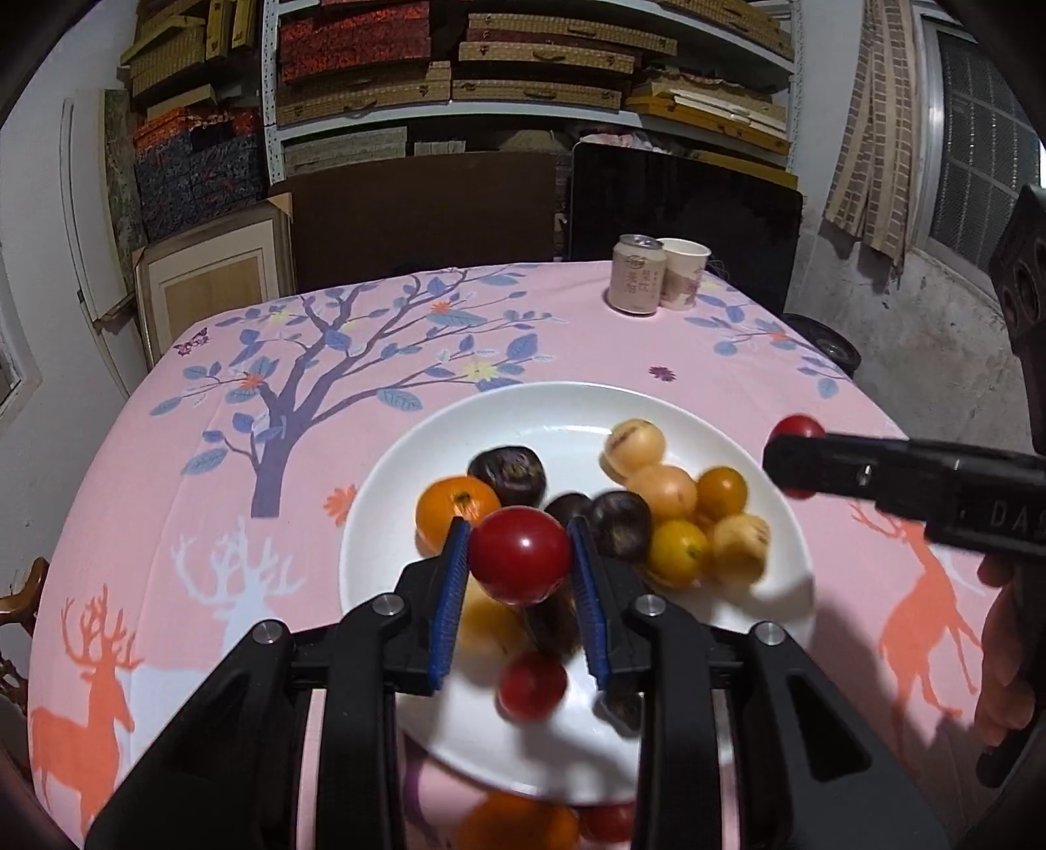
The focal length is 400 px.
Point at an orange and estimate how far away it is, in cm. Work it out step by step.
Location: (466, 497)
Opposite edges: (417, 530), (484, 483)
Span in pixels = sqrt((484 - 417)**2 + (530 - 483)**2) = 82 px
True span ~ 4.2 cm
Depth = focal length * true span / span in pixels = 400 * 4.2 / 82 = 20.5 cm
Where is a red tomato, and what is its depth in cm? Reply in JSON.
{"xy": [521, 556], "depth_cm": 10.7}
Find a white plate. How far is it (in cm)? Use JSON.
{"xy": [575, 760], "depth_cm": 12.7}
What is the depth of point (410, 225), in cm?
107.8
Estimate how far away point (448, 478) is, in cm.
20.4
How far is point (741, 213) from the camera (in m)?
1.13
